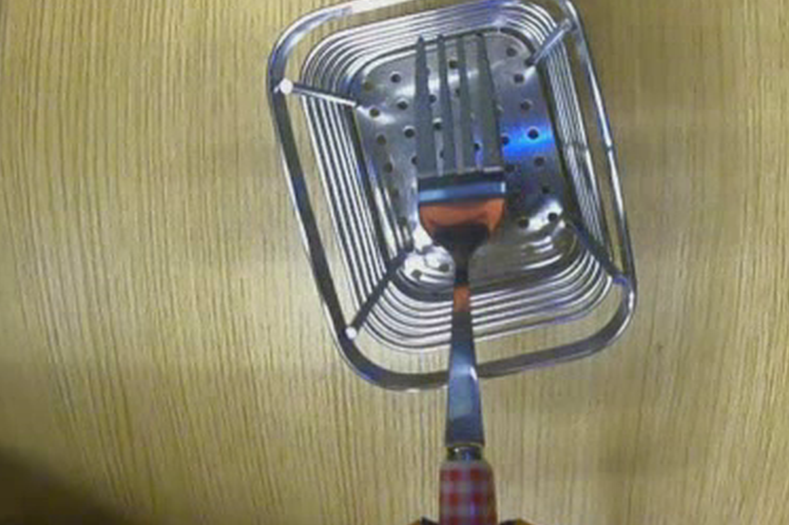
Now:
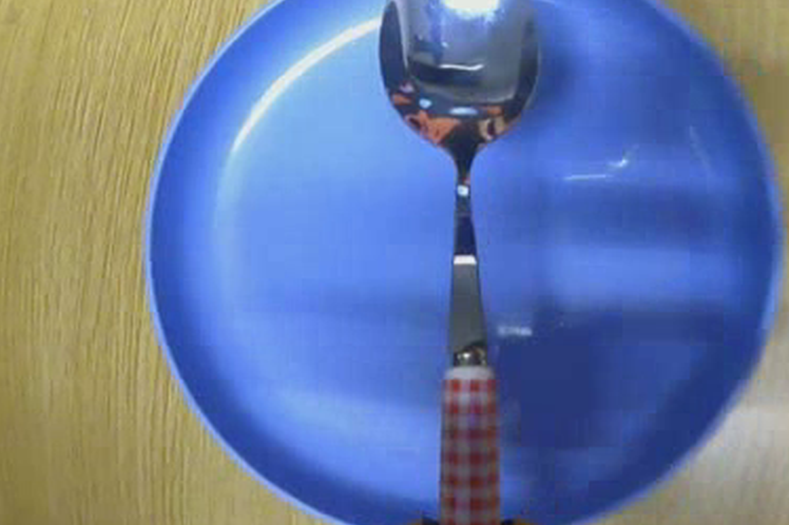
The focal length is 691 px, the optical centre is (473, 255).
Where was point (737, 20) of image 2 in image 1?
out of view
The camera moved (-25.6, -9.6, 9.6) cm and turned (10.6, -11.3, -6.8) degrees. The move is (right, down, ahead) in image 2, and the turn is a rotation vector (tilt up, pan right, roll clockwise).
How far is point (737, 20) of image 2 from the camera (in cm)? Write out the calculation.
In image 1: out of view, so can't triangulate
Estimated depth ≈ 21.6 cm
